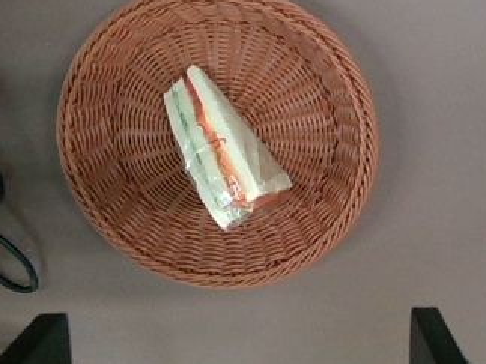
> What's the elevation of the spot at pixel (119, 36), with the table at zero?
4.5 centimetres
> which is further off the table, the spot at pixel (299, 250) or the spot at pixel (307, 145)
The spot at pixel (299, 250)
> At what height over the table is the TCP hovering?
41.5 centimetres
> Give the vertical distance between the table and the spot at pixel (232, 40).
1.5 centimetres
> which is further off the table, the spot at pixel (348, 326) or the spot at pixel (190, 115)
The spot at pixel (190, 115)
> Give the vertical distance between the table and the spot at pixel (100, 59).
4.5 centimetres
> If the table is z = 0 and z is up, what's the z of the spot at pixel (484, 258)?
0.0 centimetres
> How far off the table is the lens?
55.7 centimetres
